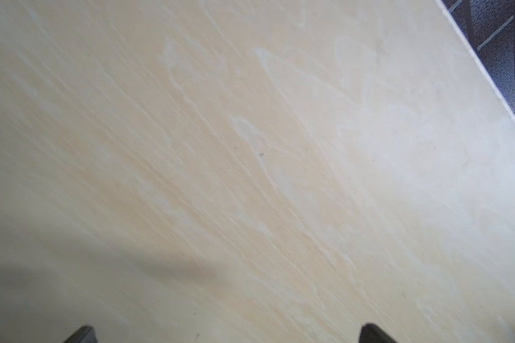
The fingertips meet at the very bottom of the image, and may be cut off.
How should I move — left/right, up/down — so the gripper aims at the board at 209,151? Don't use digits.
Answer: One centimetre left / four centimetres up.
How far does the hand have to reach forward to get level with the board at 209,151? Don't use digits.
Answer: Seven centimetres.
